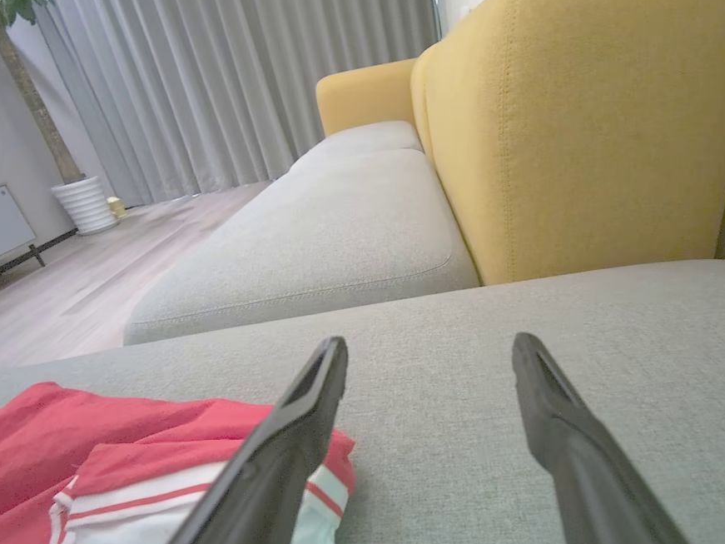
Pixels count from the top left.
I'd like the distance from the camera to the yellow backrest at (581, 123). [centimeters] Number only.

43.6

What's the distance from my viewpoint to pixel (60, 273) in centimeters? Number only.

246.6

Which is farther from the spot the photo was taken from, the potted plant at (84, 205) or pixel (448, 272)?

potted plant at (84, 205)

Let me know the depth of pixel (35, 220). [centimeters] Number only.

314.5

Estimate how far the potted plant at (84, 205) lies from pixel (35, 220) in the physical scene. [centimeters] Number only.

31.1

